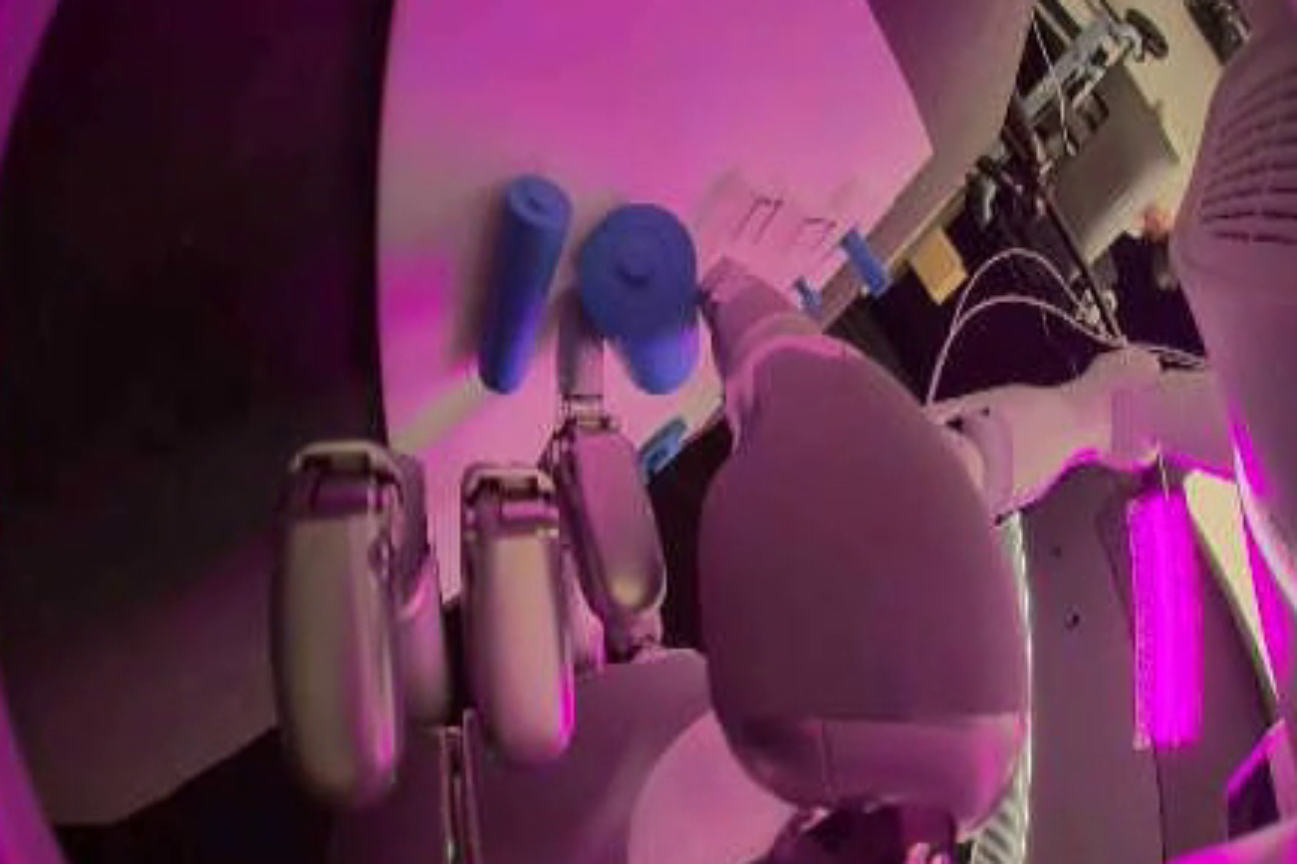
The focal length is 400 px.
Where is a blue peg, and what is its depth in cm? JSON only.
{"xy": [521, 273], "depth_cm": 8.2}
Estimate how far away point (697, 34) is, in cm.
7.8
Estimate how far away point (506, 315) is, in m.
0.090
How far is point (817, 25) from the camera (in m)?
0.095
